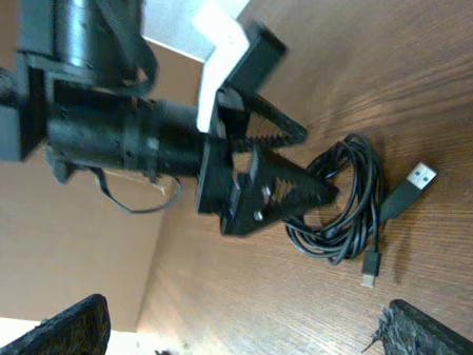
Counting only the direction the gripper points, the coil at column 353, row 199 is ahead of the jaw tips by 160 mm.
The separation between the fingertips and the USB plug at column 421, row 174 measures 170 mm.
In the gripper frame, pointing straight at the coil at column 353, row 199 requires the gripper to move down.
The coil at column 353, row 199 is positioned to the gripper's right.
